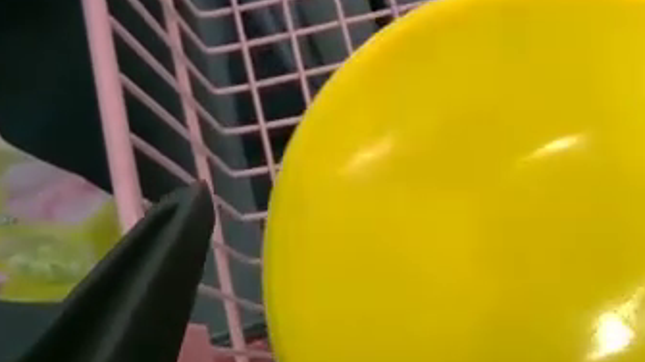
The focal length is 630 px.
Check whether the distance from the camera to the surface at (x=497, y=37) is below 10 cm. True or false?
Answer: true
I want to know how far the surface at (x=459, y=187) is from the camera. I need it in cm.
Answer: approximately 6.4 cm
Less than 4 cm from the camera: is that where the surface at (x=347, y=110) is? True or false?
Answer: false
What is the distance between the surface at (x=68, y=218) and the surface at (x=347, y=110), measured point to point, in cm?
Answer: approximately 28.0 cm
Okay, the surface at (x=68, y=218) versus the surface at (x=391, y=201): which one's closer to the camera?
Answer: the surface at (x=391, y=201)
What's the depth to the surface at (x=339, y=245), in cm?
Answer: approximately 6.4 cm
